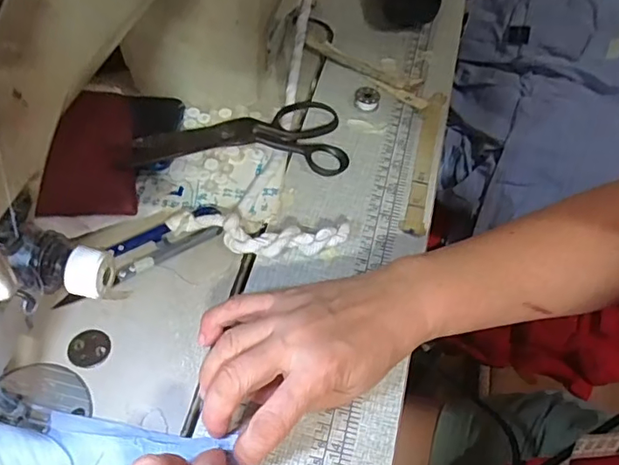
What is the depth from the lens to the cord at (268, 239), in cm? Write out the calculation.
Edges: (165, 224), (344, 242)
Physical span across the line of sight ≈ 12.0 cm
Span in the image = √((344 − 165)² + (242 − 224)²) = 180 px
Focal length ≈ 540 px
Depth = focal length × physical span / span in the image = 540 × 12.0 / 180 = 36.0 cm
